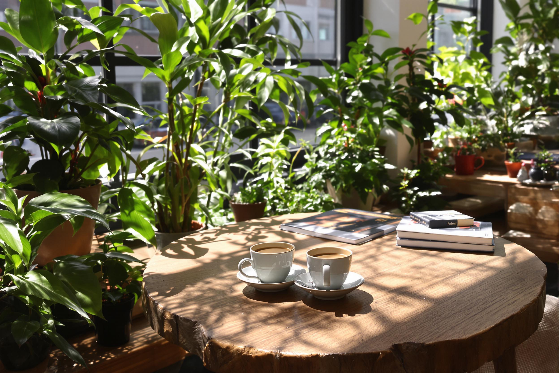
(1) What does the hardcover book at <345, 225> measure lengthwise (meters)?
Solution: About 0.32 m
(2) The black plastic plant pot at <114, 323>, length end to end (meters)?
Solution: About 0.15 m
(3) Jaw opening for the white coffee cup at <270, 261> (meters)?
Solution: About 0.09 m
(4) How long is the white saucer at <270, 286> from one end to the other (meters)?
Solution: About 0.15 m
